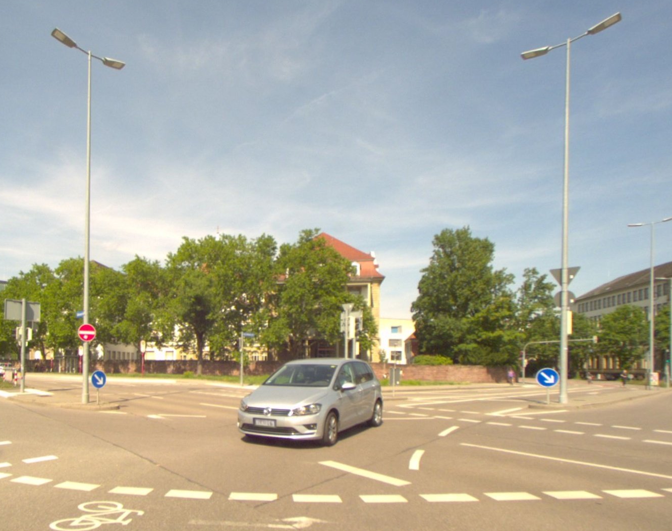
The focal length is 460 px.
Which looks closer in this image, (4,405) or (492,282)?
(4,405)

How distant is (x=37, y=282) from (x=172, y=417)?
229 feet

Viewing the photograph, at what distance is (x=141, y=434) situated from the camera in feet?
29.6

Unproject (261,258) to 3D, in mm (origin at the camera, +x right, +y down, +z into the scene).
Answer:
(-9670, -978, 58483)

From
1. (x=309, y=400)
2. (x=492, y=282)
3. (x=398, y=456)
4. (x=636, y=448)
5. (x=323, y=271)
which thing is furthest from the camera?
(x=492, y=282)

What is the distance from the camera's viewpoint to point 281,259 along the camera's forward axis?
197ft

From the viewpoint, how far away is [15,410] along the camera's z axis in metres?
12.8

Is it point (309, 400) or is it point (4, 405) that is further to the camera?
point (4, 405)

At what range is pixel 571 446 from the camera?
9368mm

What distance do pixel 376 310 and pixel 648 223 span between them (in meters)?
36.7

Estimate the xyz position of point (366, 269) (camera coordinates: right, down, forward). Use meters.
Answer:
(3.74, 0.80, 75.11)

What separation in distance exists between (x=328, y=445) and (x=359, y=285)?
65.6 metres

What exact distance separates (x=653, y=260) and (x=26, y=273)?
252 ft

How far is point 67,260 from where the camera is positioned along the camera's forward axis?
6311cm

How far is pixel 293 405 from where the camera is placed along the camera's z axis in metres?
8.34

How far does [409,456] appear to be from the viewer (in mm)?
7883

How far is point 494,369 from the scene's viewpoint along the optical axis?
66.6 meters

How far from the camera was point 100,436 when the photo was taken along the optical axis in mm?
8602

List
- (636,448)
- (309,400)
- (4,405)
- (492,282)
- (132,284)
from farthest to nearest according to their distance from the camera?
(492,282), (132,284), (4,405), (636,448), (309,400)

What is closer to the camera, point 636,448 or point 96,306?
point 636,448

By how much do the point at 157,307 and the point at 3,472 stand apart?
56696 mm

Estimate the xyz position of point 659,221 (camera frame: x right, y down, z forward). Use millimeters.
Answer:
(22032, -2382, 41427)

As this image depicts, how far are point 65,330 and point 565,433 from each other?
205 feet
